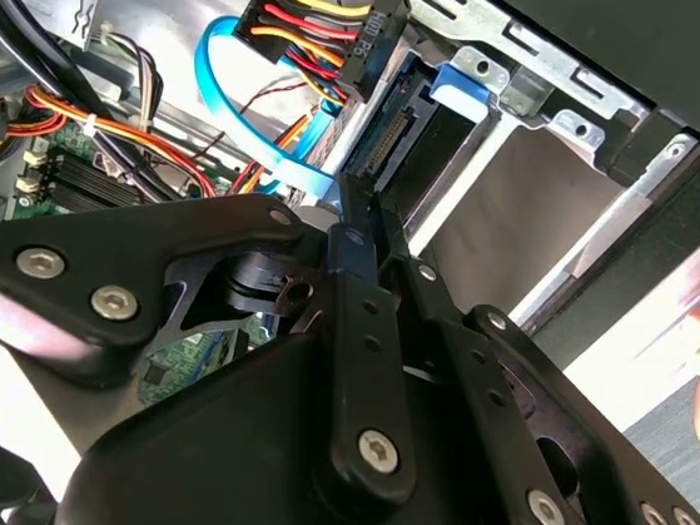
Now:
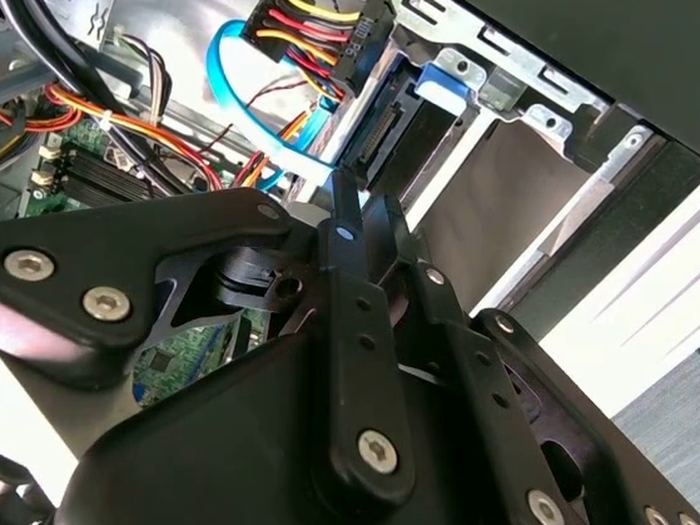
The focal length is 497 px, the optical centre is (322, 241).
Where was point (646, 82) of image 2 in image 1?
[695, 84]
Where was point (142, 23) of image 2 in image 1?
[132, 20]
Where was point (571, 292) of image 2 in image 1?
[600, 317]
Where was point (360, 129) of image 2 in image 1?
[366, 136]
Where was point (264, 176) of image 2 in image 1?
[263, 182]
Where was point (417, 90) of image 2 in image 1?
[432, 94]
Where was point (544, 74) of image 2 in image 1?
[576, 76]
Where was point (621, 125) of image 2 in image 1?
[662, 134]
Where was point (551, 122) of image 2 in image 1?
[581, 129]
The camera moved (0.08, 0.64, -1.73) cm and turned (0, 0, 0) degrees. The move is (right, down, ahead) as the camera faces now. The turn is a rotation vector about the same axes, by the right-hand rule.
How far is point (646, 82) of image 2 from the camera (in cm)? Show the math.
In image 1: (695, 84)
Lens distortion: small
With the camera's turn undone = (695, 84) rotated by (0, 0, 0) degrees = (695, 84)
Parallax in x = 695 - 646 = 49 px
Pixels from centre = 695 - 322 = 373 px
Depth = (focal length × move right - pixels from centre × move ahead) / parallax = (497 × 0.08 - 373 × (-1.73)) / 49 = (39.76 - (-645.29)) / 49 = 685.05 / 49 = 14.0 cm
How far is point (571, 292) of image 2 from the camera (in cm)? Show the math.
In image 1: (600, 317)
Lens distortion: small
With the camera's turn undone = (600, 317) rotated by (0, 0, 0) degrees = (600, 317)
Parallax in x = 600 - 571 = 29 px
Pixels from centre = 600 - 322 = 278 px
Depth = (focal length × move right - pixels from centre × move ahead) / parallax = (497 × 0.08 - 278 × (-1.73)) / 29 = (39.76 - (-480.94)) / 29 = 520.7 / 29 = 18.0 cm
